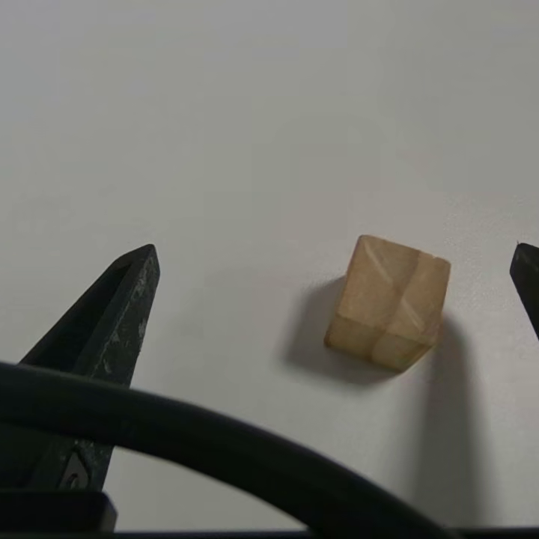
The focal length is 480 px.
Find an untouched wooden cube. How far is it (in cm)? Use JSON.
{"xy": [387, 320], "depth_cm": 11.9}
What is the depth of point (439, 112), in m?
0.187
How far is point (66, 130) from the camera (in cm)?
17.3
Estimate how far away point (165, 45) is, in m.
0.195
